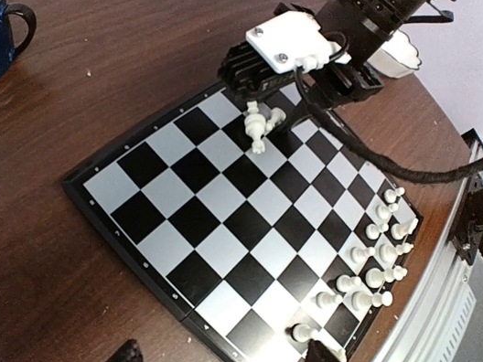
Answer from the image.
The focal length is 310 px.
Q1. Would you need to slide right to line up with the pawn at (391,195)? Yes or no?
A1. yes

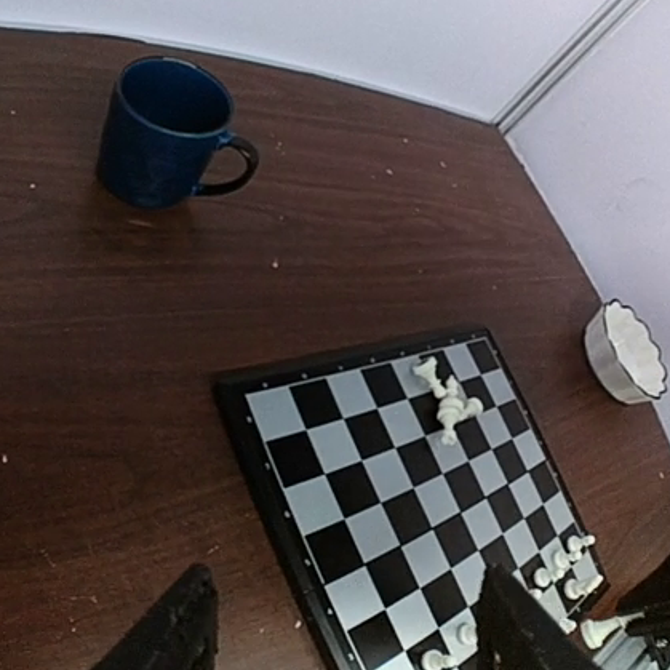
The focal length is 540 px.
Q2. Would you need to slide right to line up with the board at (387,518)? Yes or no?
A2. yes

